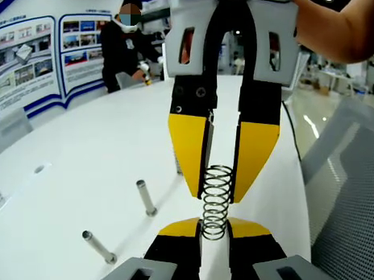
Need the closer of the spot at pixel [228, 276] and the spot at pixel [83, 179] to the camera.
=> The spot at pixel [228, 276].
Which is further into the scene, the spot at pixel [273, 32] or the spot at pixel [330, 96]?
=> The spot at pixel [330, 96].
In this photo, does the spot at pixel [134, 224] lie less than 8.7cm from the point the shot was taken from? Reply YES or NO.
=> NO.
